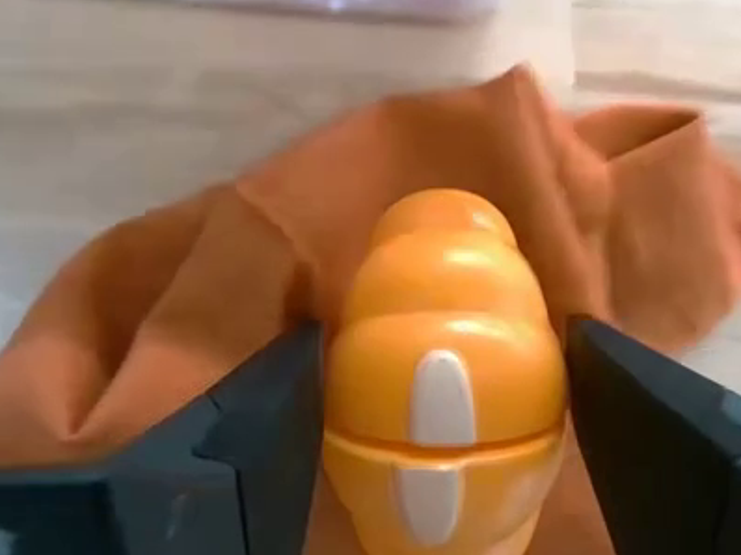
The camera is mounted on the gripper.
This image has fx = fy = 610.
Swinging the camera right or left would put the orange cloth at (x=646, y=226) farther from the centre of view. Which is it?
left
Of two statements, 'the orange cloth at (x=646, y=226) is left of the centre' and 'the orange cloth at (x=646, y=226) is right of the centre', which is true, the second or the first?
the second
